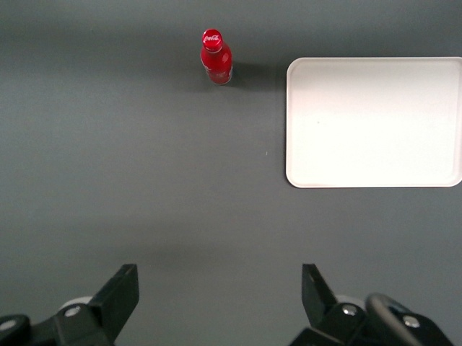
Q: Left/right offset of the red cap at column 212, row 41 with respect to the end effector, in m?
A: 0.023 left
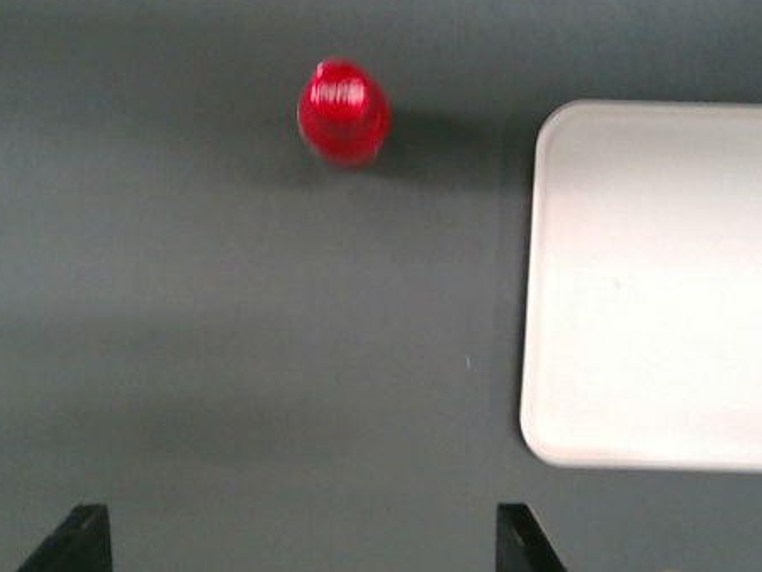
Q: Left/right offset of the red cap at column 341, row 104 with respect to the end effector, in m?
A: 0.011 right
